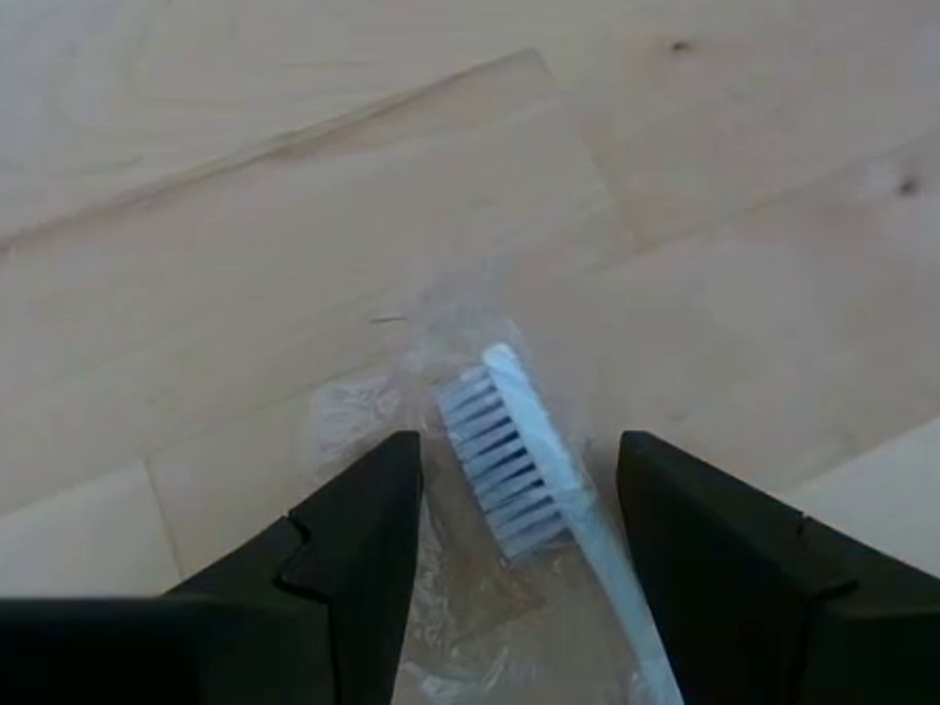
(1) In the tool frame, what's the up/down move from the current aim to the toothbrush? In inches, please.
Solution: Go 0.2 inches down.
